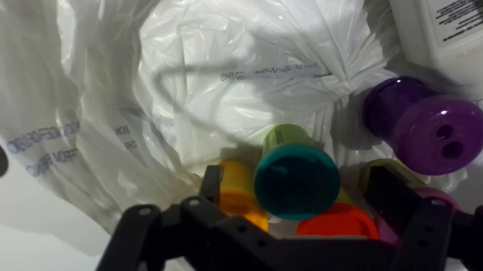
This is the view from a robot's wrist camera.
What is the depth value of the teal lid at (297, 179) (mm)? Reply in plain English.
The teal lid at (297, 179) has a depth from the camera of 156 mm.

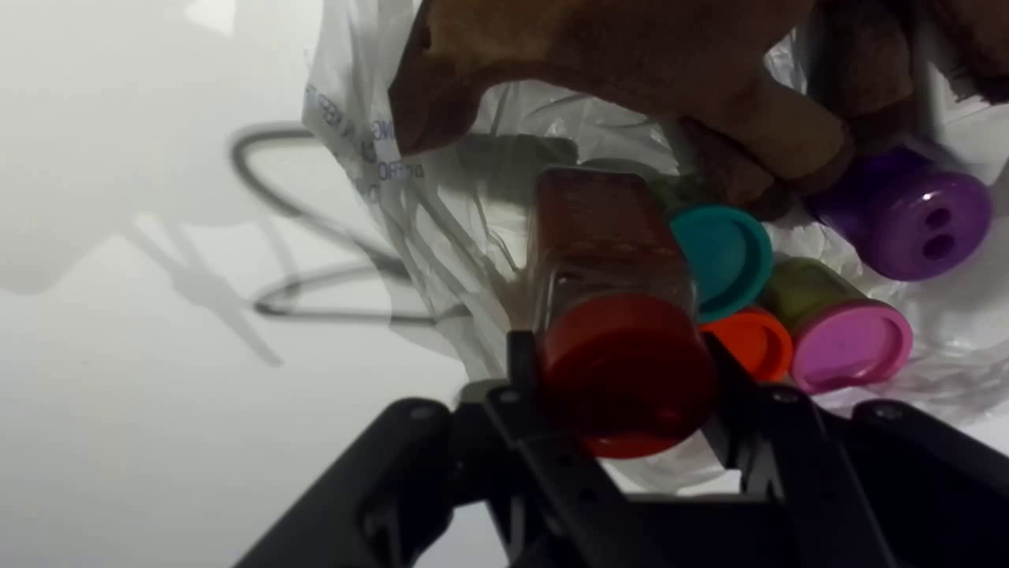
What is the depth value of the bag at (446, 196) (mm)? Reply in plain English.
The bag at (446, 196) has a depth from the camera of 234 mm.

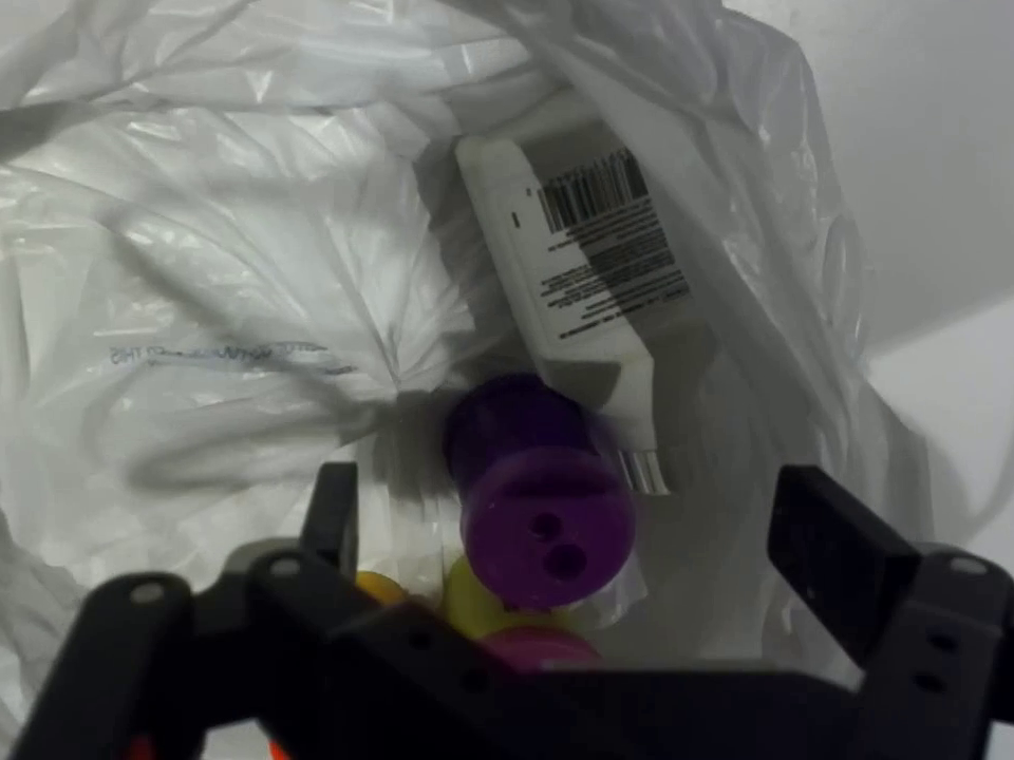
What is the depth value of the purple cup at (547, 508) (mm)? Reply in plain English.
The purple cup at (547, 508) has a depth from the camera of 203 mm.

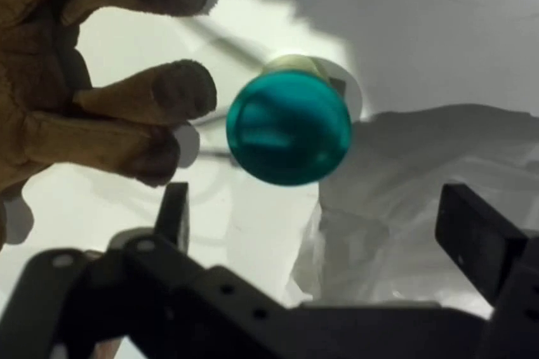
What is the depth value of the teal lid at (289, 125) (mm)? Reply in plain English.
The teal lid at (289, 125) has a depth from the camera of 191 mm.

